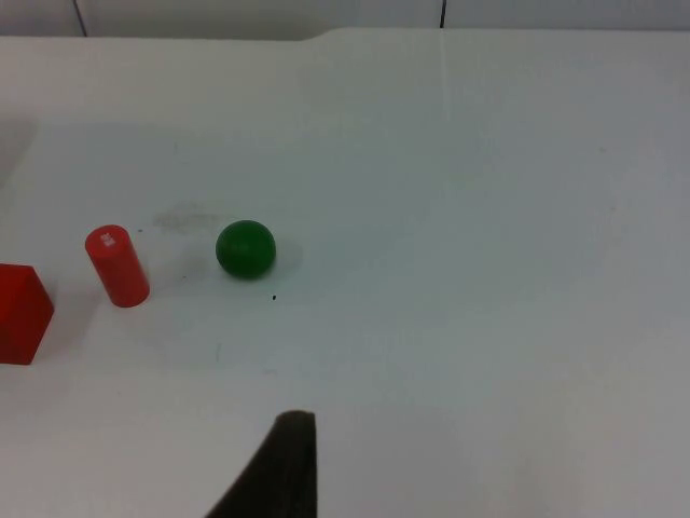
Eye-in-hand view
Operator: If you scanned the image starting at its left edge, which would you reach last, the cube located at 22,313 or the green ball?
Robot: the green ball
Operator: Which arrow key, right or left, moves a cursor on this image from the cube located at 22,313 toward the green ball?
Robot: right
